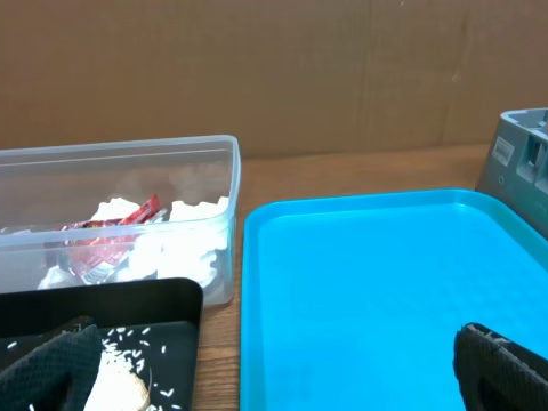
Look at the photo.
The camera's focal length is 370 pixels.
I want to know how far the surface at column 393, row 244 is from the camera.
~39.5 cm
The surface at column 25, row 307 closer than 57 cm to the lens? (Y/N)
Y
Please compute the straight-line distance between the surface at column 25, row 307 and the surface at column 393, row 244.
~34.2 cm
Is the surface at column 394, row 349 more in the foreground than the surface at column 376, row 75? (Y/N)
Y
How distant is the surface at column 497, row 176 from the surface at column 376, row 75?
~23.1 cm
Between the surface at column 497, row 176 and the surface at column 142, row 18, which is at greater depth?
the surface at column 142, row 18
